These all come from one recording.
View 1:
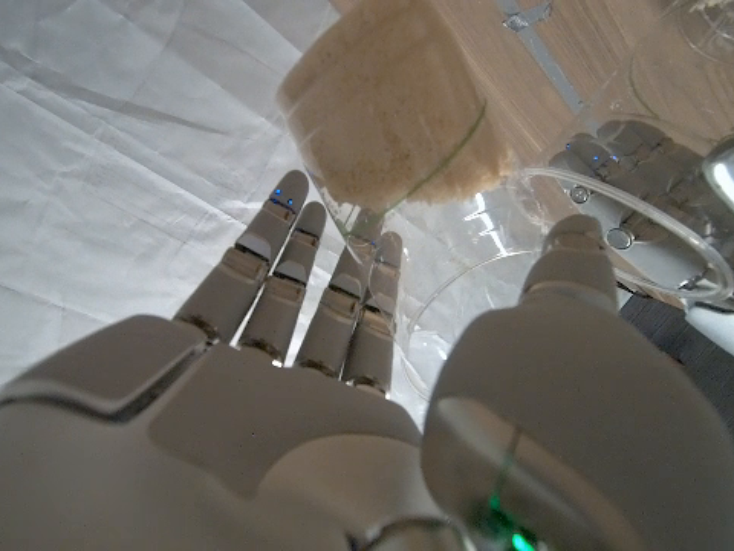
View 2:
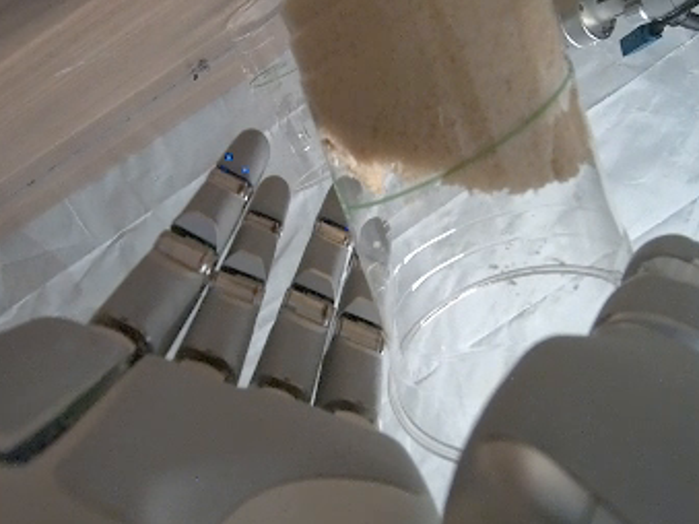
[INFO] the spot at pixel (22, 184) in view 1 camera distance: 42.1 centimeters.
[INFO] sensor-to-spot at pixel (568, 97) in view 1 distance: 37.7 centimeters.
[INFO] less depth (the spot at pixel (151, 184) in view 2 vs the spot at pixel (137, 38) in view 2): The spot at pixel (137, 38) in view 2.
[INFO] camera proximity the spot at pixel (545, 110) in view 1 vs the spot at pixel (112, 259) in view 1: The spot at pixel (545, 110) in view 1.
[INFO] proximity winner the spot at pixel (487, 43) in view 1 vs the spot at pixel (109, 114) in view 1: The spot at pixel (487, 43) in view 1.
